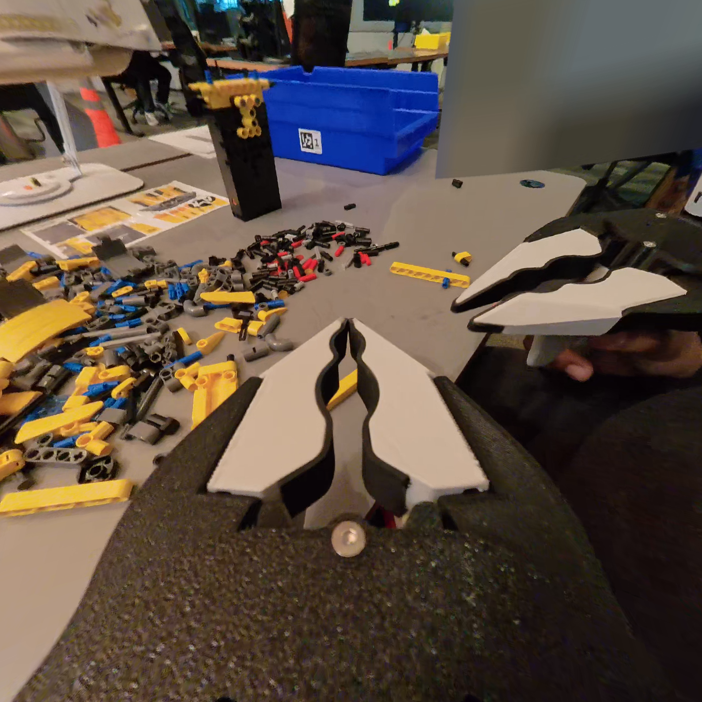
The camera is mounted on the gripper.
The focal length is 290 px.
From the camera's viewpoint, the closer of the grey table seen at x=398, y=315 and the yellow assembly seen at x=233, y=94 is the grey table.
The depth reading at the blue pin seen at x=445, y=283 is 0.26 metres.
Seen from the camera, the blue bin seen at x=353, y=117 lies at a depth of 0.41 metres.
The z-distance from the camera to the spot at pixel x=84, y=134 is 1.55 metres.
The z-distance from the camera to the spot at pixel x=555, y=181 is 0.44 metres.
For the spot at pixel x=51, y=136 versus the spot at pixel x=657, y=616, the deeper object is the spot at pixel x=51, y=136.
